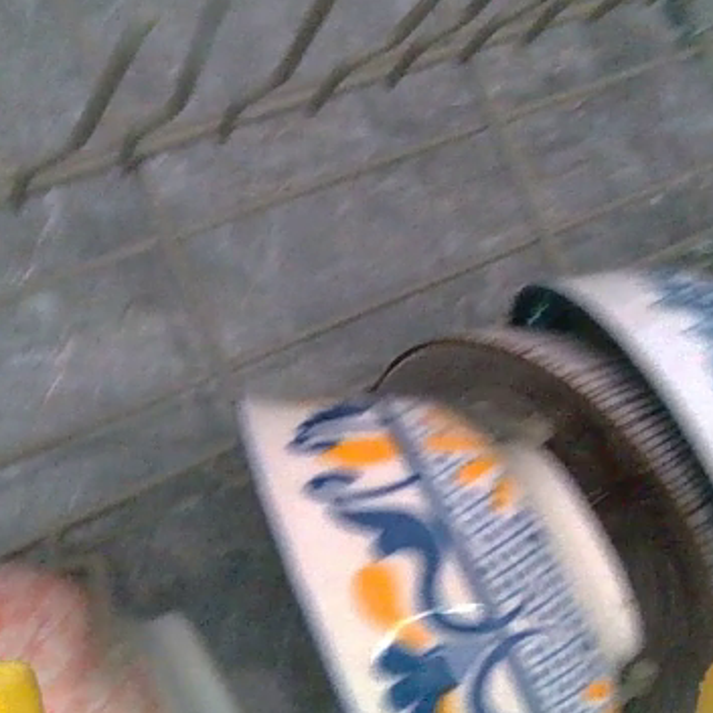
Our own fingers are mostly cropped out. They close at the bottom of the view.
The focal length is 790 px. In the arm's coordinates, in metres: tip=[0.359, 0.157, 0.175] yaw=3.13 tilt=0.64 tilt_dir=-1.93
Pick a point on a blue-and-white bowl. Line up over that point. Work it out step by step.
Blue-and-white bowl: pixel (450, 622)
Going straight down, the gripper lands at: (338, 668)
Error right in the picture ≈ 0.018 m
Error up in the picture ≈ 0.005 m
Picture right, in the arm's axes = (cos(yaw), sin(yaw)) = (cos(3.13), sin(3.13)) = (-1.000, 0.012)
Picture up, in the arm's axes = (-sin(yaw), cos(yaw)) = (-0.012, -1.000)
Move = error right × picture right + error up × picture up = 0.018 × (-1.000, 0.012) + 0.005 × (-0.012, -1.000) = (-0.018, -0.005) m
Goal = tip + move = (0.359, 0.157) + (-0.018, -0.005) = (0.341, 0.152) m
Distance to move = √((-0.018)² + (-0.005)²) = 0.019 m
Lined up before the move (within 0.02 m)? 0.019 < 0.02, so yes
